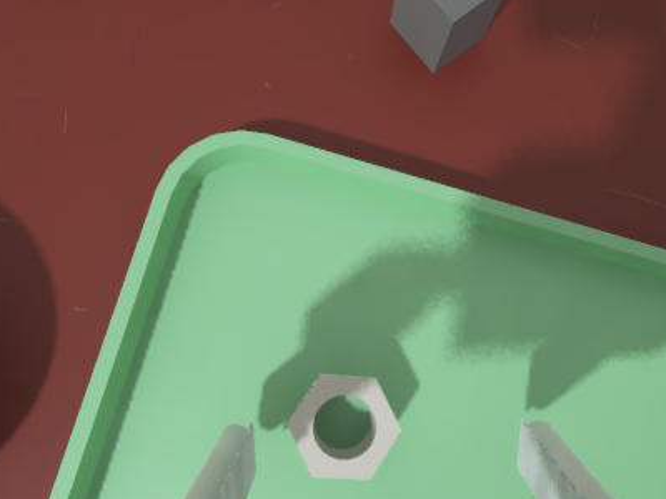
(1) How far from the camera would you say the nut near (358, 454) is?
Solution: Around 137 mm.
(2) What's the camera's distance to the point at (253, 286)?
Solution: Roughly 165 mm.
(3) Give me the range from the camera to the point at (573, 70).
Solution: Maybe 194 mm.
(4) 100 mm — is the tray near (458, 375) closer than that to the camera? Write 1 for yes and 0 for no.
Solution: 0
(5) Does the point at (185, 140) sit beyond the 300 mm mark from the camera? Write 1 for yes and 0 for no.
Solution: 0
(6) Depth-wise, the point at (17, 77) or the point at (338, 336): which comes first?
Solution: The point at (338, 336) is nearer the lens.
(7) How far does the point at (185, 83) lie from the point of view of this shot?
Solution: Depth: 188 mm.
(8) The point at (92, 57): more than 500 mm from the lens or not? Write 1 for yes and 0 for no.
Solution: 0
